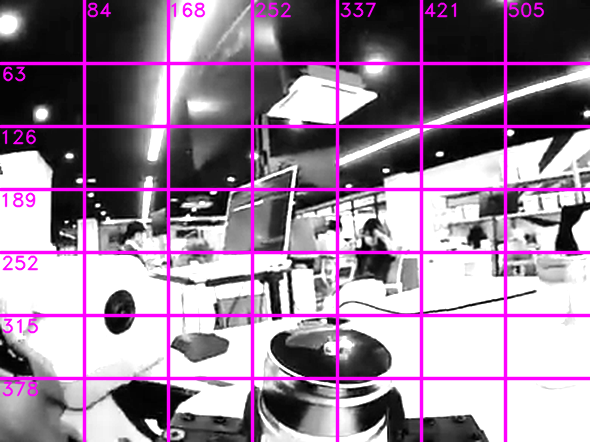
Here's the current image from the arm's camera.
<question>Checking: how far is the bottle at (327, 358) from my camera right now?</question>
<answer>9 cm from the camera.</answer>
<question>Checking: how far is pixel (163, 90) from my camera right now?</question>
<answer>Pixel (163, 90) sits about 274 cm away.</answer>
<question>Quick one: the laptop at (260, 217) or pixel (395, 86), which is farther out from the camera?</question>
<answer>Pixel (395, 86) is further away.</answer>
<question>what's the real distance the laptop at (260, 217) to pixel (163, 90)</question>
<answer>About 255 cm apart.</answer>
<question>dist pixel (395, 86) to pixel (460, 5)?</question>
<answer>Somewhere around 160 cm.</answer>
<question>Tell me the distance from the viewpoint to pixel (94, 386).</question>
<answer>Looks like 11 cm.</answer>
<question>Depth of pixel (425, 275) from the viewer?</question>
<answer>Pixel (425, 275) sits about 327 cm away.</answer>
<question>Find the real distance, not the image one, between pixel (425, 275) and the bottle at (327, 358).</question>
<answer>My estimate is 353 cm.</answer>
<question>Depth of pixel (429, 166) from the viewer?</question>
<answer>That's 584 cm.</answer>
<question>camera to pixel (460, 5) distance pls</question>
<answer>Around 206 cm.</answer>
